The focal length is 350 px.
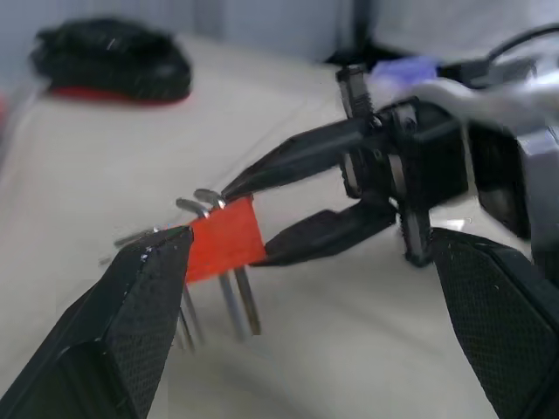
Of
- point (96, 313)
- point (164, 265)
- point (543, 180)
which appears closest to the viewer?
point (96, 313)

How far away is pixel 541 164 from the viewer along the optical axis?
0.355 feet

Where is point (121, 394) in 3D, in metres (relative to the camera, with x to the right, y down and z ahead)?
(-0.028, 0.032, 0.060)

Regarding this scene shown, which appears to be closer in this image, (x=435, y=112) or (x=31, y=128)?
(x=435, y=112)

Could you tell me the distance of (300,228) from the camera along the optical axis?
15.1cm

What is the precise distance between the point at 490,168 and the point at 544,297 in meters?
0.085

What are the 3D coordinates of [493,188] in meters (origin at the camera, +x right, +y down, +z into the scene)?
(0.084, -0.010, 0.135)

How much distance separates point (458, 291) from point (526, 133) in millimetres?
65

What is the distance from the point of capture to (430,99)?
145 millimetres

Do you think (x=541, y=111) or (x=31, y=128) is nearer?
(x=541, y=111)

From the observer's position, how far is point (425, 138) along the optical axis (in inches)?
5.16

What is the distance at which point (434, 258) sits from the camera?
3.89 inches

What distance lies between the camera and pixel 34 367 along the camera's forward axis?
5.4cm

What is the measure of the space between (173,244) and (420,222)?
102 mm

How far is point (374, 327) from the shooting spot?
0.229 meters

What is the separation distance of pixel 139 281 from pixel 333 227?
0.097 metres

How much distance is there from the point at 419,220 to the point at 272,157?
6.6 cm

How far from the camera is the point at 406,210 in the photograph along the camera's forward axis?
144mm

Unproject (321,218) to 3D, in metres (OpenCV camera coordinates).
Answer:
(0.019, 0.003, 0.155)

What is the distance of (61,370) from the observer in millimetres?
54

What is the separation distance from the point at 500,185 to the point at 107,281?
13.6 cm

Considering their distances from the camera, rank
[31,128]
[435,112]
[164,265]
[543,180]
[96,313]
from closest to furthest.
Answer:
[96,313] → [164,265] → [543,180] → [435,112] → [31,128]
